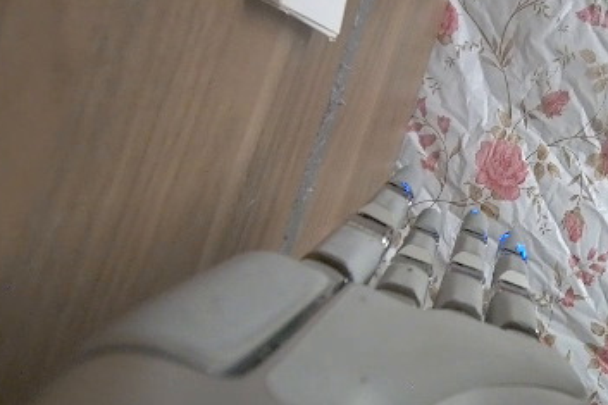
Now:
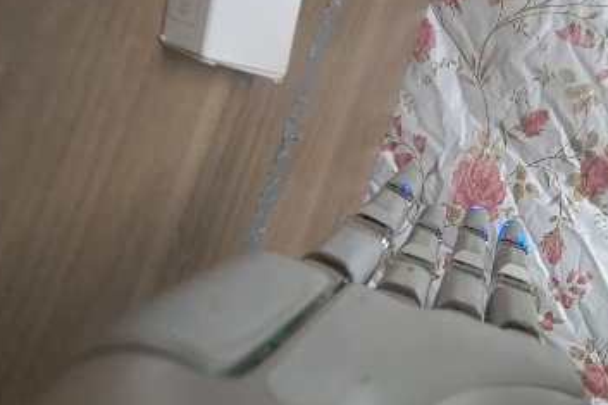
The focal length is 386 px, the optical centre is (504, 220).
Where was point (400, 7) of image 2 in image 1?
out of view
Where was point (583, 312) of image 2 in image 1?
[603, 289]
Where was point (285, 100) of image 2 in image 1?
[333, 63]
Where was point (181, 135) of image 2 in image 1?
[253, 83]
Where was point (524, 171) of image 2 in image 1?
[545, 151]
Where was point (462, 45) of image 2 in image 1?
[484, 28]
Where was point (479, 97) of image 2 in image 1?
[501, 78]
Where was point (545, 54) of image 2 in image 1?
[565, 35]
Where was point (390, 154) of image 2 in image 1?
[415, 135]
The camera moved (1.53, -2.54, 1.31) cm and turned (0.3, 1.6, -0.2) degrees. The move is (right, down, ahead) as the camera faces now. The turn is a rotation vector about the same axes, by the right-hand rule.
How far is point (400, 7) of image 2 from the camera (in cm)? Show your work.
In image 1: out of view, so can't triangulate
Depth ≈ 40.6 cm
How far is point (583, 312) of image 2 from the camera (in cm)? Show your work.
In image 1: (603, 289)
Lens distortion: small, but non-square pixels can throw off triangulation
Depth ≈ 55.0 cm
